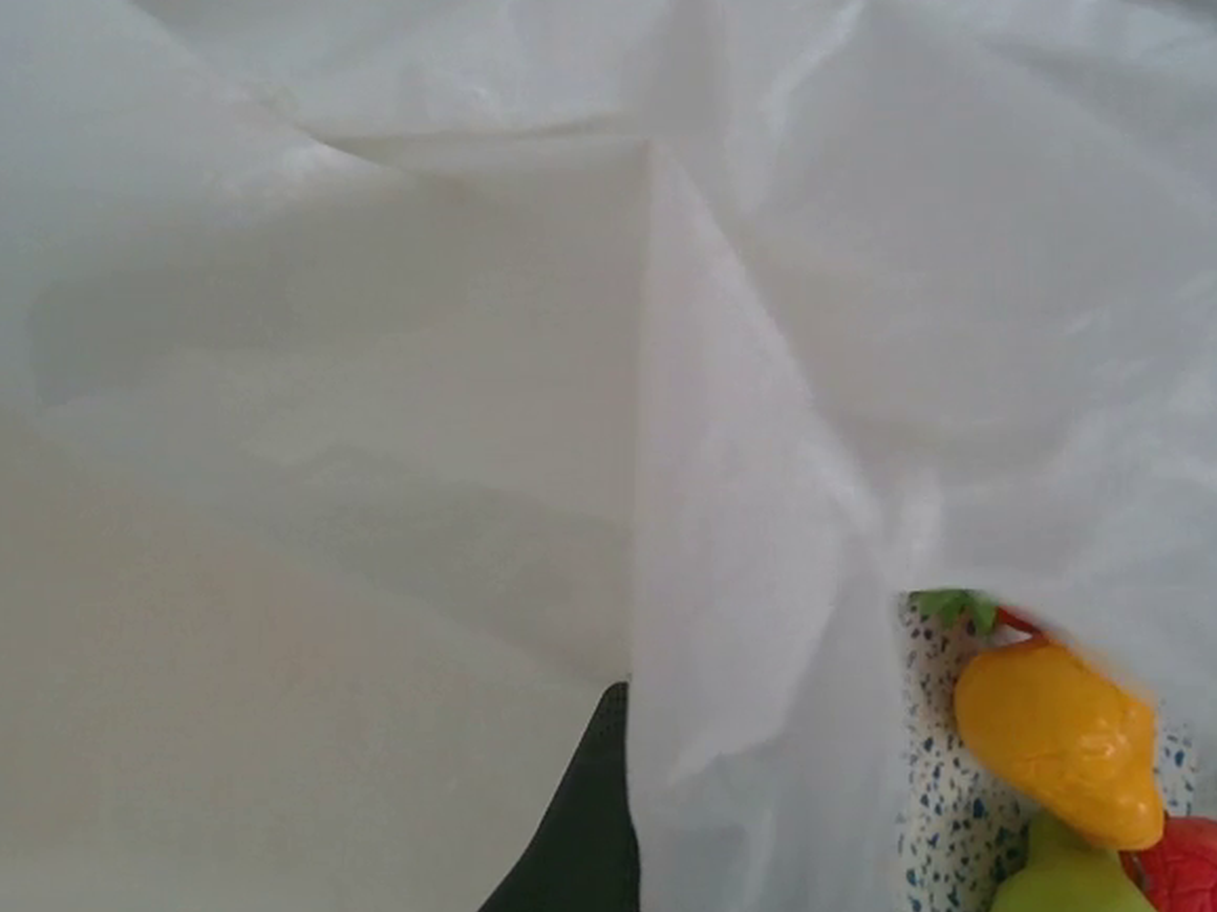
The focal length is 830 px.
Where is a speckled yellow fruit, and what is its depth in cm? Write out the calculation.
Location: (1045, 722)
Edge pixels: (968, 667), (1161, 801)
Span in the image = √((1161 − 968)² + (801 − 667)²) = 235 px
True span ≈ 8.2 cm
Distance from the camera = focal length × true span / span in the image = 830 × 8.2 / 235 = 29.0 cm
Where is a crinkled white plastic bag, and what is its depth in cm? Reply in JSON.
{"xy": [649, 307], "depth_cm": 27.3}
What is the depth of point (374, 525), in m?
0.227
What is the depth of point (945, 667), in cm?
32.9
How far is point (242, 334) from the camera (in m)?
0.217
